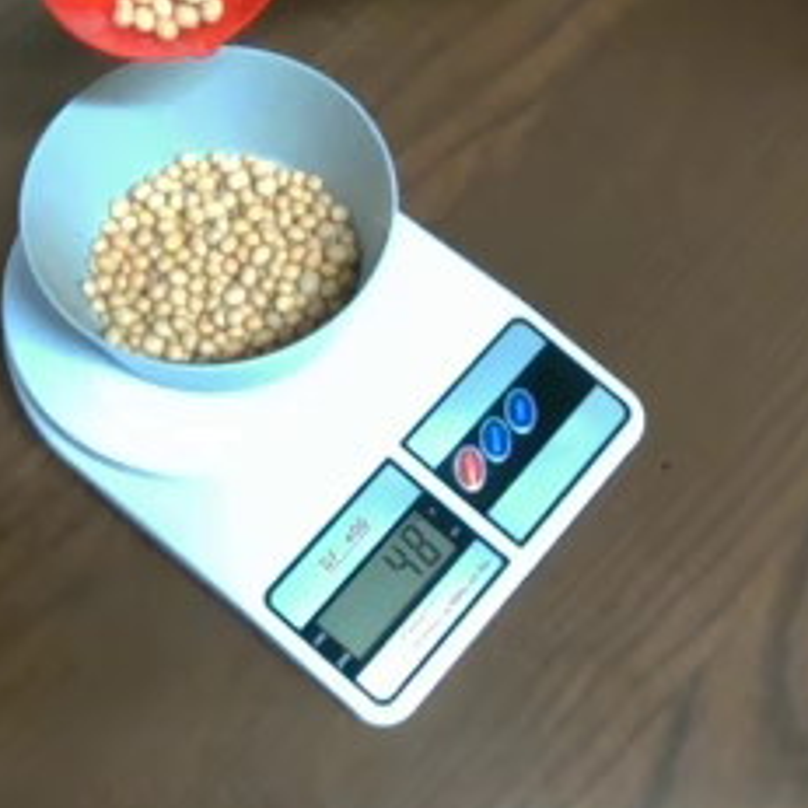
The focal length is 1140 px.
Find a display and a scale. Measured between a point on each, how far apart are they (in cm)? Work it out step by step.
Display: at (410, 557), depth ≈ 39.2 cm
Scale: at (362, 491), depth ≈ 39.6 cm
Gap in the image plane ≈ 2.8 cm
Depth gap = 39.6 - 39.2 = 0.4 cm
Distance = √(gap in the image plane² + depth gap²) = √(2.8² + 0.4²) = 2.8 cm
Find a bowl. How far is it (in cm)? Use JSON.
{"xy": [246, 103], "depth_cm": 39.7}
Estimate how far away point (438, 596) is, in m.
0.39
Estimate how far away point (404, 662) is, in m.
0.38
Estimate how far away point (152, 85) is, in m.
0.39
